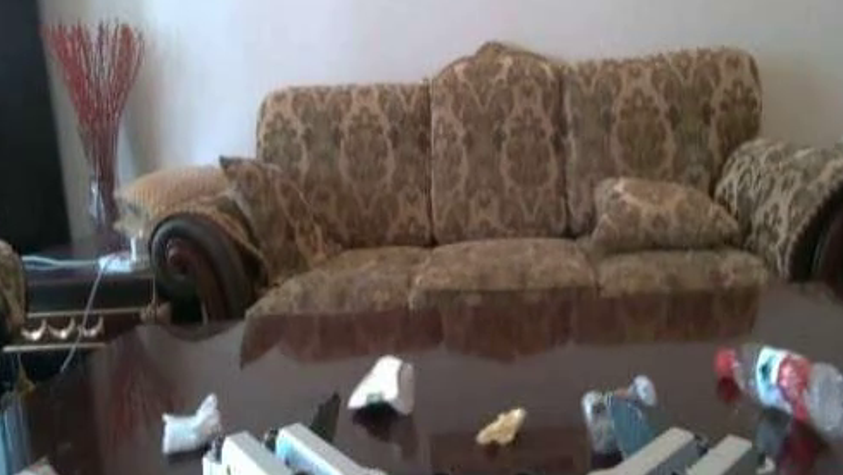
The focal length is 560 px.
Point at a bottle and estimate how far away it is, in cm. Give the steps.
Location: (792, 384)
Opposite edges: (777, 406), (801, 357)
Span in the image = sqrt((801 - 777)**2 + (406 - 357)**2) = 55 px
Real span ~ 7.1 cm
Depth = focal length * real span / span in the image = 560 * 7.1 / 55 = 72.3 cm
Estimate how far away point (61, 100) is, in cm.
277.3
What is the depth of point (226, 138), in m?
2.720
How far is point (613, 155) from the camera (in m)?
2.181
